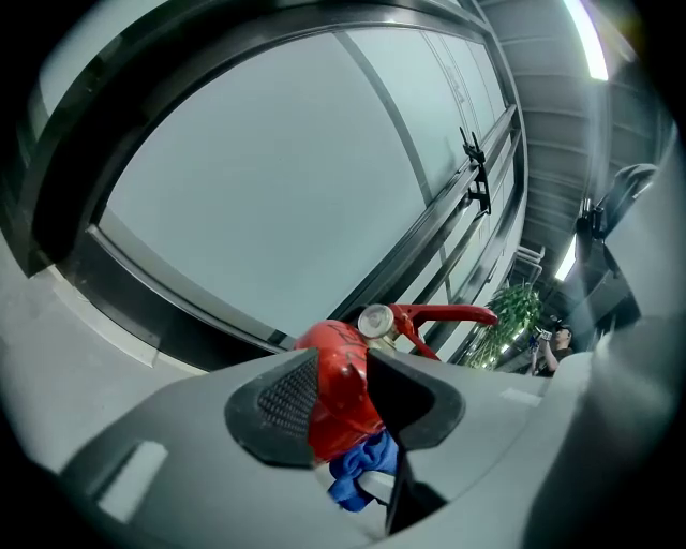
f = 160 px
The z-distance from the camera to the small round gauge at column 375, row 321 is 14.5 centimeters.
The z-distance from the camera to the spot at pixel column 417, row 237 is 40.8 centimeters.
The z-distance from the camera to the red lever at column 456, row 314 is 12.0 centimeters.
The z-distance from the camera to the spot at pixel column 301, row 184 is 28.6 centimeters.
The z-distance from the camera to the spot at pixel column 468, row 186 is 42.5 centimeters.
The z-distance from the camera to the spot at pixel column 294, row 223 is 31.2 centimeters.
